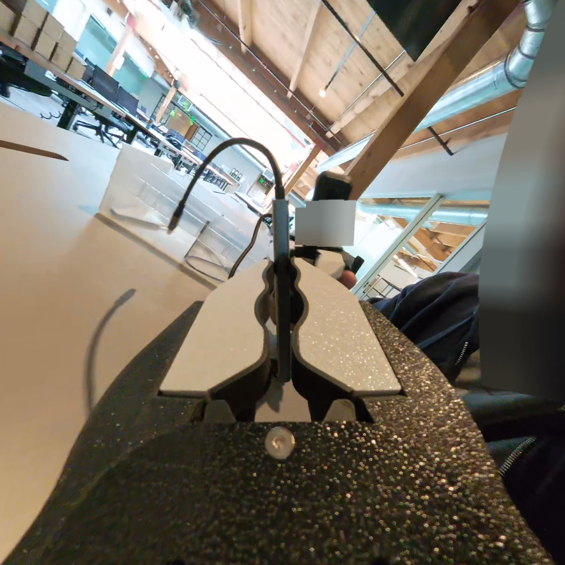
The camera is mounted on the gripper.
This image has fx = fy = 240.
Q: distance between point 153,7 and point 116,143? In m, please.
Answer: approximately 2.99 m
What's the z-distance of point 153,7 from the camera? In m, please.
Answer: approximately 4.67 m
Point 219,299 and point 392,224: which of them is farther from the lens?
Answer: point 392,224
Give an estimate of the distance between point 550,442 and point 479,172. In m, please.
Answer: approximately 3.31 m
